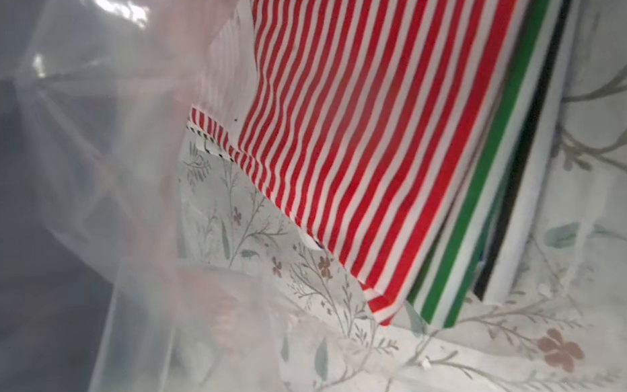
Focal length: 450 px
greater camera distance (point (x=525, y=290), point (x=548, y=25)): Point (x=525, y=290)
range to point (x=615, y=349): 14 cm
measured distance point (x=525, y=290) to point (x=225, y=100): 20 cm
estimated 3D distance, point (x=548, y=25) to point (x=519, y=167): 4 cm
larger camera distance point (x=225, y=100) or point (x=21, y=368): Point (x=21, y=368)
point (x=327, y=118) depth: 20 cm
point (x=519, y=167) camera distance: 15 cm
